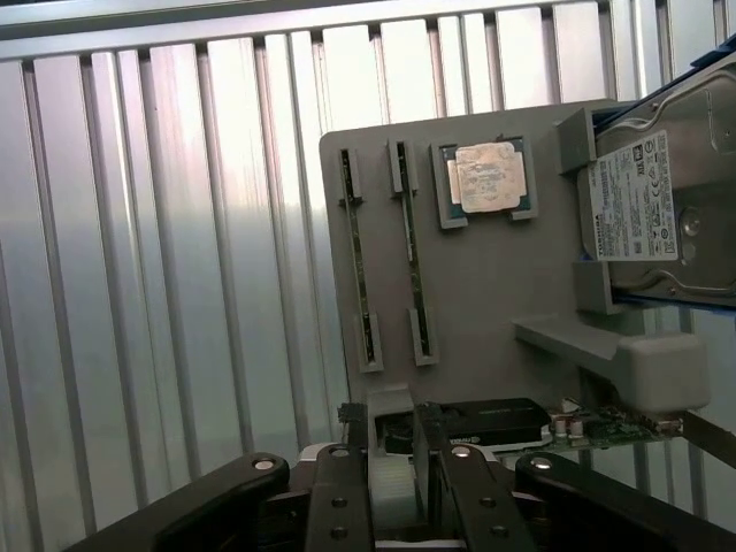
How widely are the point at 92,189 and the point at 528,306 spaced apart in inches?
12.27

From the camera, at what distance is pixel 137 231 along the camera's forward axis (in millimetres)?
313

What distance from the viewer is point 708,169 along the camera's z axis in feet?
0.61

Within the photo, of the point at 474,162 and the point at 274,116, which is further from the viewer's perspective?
the point at 274,116

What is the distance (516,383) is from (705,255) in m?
0.15

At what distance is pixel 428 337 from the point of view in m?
0.29

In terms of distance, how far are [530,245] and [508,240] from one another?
1.5cm

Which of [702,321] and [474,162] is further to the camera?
[702,321]

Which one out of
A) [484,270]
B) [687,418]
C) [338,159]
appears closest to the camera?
[687,418]

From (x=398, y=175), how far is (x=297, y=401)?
169 millimetres

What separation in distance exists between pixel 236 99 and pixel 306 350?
0.18m

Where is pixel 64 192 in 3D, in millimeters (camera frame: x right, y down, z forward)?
(-210, -62, 312)

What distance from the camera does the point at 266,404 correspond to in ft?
1.04

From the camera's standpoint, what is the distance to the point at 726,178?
7.06 inches

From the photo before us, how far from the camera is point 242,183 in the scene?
1.026ft

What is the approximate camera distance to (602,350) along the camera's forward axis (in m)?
0.21

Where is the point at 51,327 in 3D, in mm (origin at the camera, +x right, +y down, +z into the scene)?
(-222, 32, 315)

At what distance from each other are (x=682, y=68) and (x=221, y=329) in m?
0.37

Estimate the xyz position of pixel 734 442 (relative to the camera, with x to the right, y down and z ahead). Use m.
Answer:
(0.164, 0.072, 0.200)

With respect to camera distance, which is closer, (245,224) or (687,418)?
(687,418)

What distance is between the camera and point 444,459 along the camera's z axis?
10.5 cm

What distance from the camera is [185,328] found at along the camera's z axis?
31.6 cm

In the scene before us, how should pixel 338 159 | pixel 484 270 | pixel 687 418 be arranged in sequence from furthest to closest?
pixel 484 270 > pixel 338 159 > pixel 687 418
